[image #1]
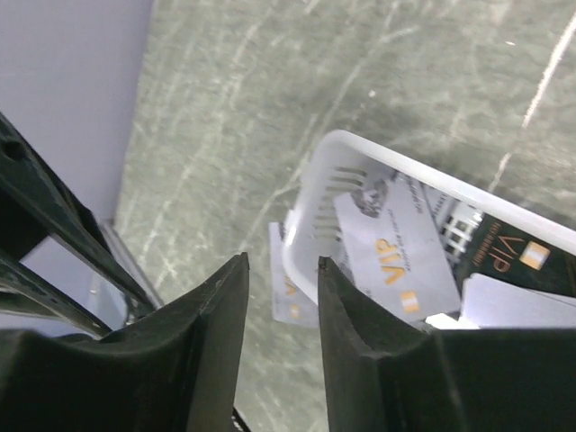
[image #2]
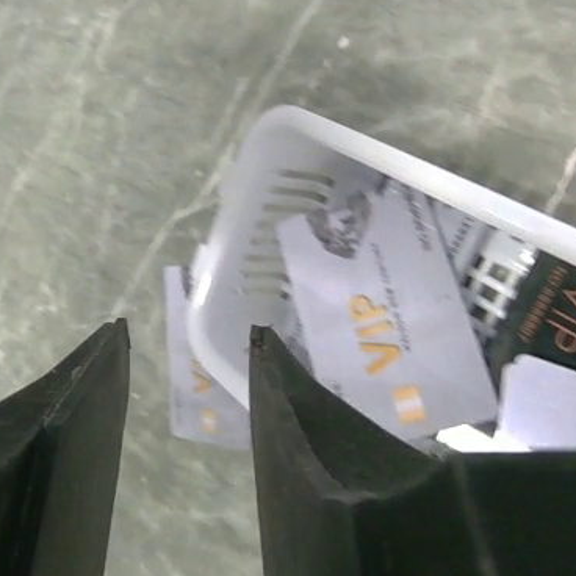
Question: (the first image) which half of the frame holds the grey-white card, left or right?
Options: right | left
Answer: right

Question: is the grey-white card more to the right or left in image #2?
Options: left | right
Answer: right

